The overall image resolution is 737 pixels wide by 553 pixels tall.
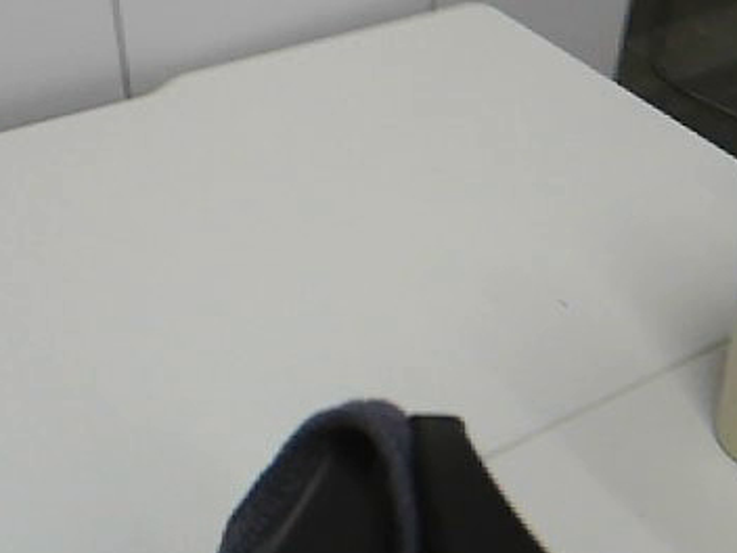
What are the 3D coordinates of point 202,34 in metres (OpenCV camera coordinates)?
(-0.181, -0.263, 1.116)

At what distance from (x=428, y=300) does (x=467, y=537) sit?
72.8 centimetres

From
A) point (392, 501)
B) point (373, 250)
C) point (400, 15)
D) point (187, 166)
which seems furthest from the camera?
point (400, 15)

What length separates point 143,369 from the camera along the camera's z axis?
2.500ft

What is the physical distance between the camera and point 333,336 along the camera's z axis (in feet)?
2.581

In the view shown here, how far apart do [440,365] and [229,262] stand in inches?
8.25

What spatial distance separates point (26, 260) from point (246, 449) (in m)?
0.287

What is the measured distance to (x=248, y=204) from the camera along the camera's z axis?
921mm

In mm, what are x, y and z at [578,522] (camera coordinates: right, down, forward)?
(131, 152, 650)

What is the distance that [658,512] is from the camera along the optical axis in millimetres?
655

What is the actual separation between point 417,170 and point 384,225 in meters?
0.091

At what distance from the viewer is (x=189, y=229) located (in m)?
0.894

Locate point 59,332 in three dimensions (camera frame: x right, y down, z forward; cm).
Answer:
(-23.4, 4.1, 79.5)

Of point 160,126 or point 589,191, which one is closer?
point 589,191

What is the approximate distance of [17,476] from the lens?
0.687 metres

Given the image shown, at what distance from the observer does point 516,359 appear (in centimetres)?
76.3

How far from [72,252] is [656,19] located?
2.245 metres

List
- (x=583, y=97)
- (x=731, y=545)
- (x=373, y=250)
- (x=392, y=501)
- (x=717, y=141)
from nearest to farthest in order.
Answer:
(x=392, y=501)
(x=731, y=545)
(x=373, y=250)
(x=583, y=97)
(x=717, y=141)

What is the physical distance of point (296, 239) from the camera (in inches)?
34.62

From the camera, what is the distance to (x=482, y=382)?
0.745m

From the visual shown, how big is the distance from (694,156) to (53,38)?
0.636 metres

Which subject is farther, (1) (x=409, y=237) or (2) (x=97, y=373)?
(1) (x=409, y=237)
